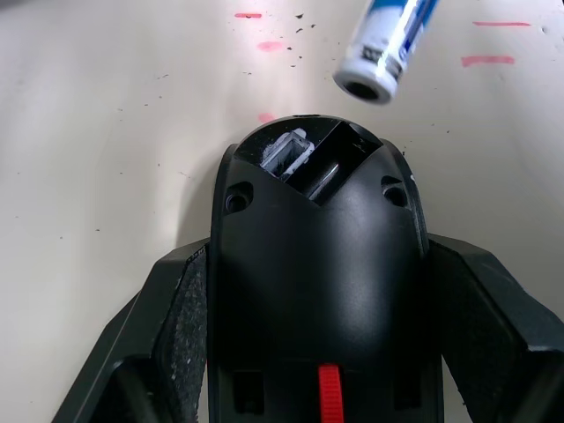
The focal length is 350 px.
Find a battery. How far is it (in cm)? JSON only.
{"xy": [373, 66], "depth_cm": 6.8}
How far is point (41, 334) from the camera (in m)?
0.097
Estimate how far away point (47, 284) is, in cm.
10.3
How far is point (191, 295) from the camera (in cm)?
7.3
